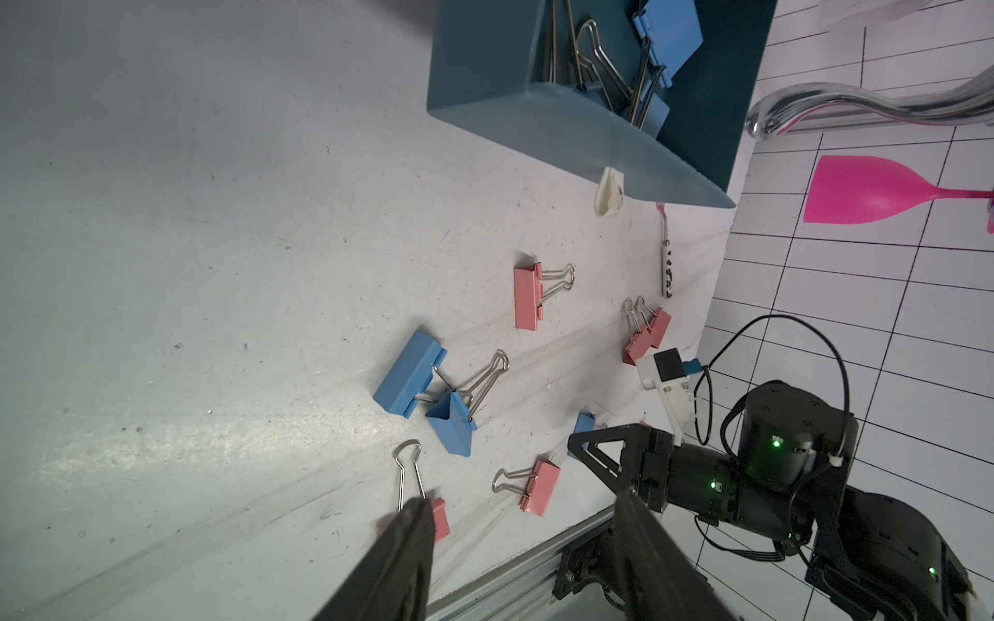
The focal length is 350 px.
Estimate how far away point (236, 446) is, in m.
0.180
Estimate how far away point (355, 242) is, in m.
0.200
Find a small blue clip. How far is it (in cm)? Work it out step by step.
Position in the image: (409, 378)
Edge pixels: (393, 365), (427, 385)
Apparent size = √((427 − 393)² + (385 − 365)²) = 39 px
Physical size ≈ 2.7 cm
Depth = focal length × physical size ÷ apparent size = 350 × 2.7 ÷ 39 = 24.2 cm
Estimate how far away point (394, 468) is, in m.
0.253
